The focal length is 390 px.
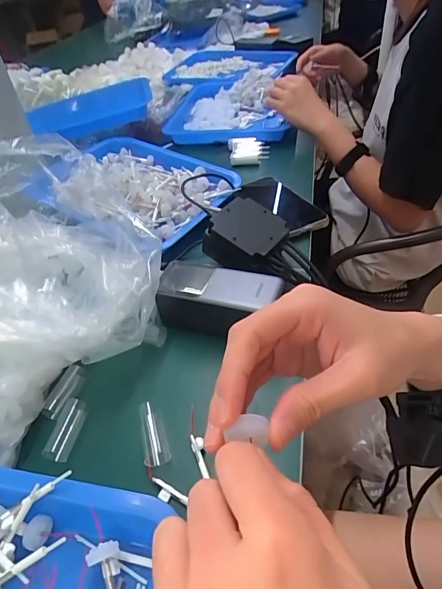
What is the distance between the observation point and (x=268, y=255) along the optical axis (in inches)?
16.80

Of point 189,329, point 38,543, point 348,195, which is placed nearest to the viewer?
point 38,543

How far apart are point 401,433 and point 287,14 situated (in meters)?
1.89

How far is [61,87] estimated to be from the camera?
93.1 cm

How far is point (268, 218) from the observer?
45.9 cm

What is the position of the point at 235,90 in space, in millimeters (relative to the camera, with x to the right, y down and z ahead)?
(32, -456, 860)

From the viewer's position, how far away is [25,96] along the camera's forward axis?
0.89 m

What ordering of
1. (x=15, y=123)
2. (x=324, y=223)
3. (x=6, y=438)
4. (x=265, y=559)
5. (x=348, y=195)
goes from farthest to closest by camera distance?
(x=348, y=195) > (x=15, y=123) > (x=324, y=223) > (x=6, y=438) > (x=265, y=559)

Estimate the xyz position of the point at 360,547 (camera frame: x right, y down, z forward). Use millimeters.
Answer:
(145, 264, 401)

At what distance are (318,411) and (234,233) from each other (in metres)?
0.28

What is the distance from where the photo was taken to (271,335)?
0.18 meters

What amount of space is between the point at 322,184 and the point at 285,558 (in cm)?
100.6

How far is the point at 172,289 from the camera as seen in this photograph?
39.3cm

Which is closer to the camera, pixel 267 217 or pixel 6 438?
pixel 6 438

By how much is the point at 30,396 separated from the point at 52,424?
3.5 cm

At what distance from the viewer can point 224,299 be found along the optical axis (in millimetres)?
375

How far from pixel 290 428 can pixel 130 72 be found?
1.18 meters

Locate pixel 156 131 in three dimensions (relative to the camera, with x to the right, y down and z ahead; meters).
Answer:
(-0.133, -0.335, 0.792)

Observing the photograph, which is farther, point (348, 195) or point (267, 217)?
point (348, 195)

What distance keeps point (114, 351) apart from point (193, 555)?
0.827ft

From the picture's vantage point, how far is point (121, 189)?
0.54 metres

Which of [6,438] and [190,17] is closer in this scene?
[6,438]

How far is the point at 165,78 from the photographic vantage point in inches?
40.11
